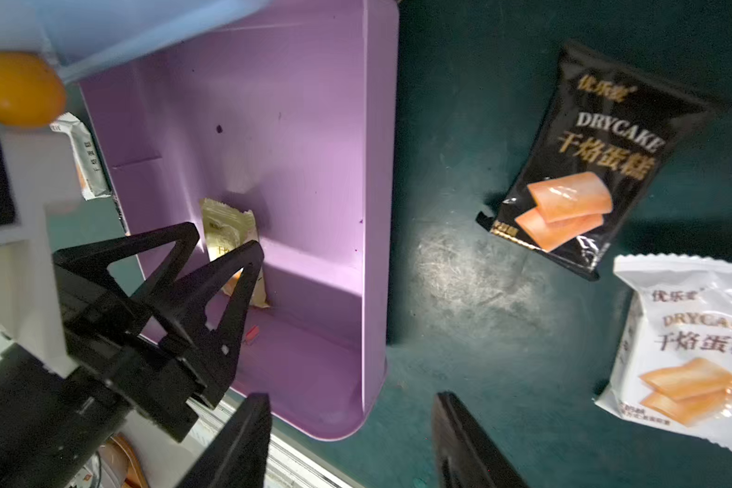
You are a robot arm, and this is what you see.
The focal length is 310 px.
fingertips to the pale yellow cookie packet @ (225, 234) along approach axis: 5.6 inches
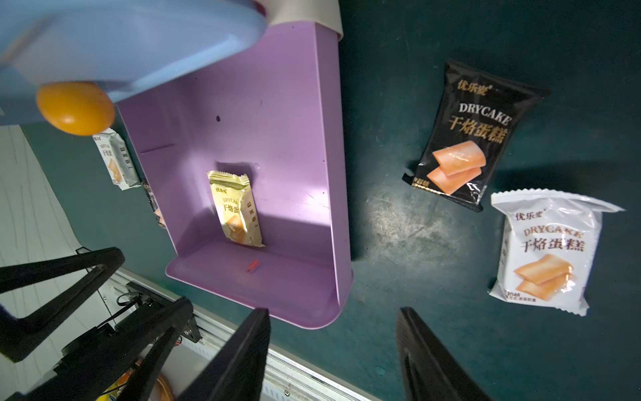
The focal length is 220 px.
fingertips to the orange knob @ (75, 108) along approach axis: 1.6 inches
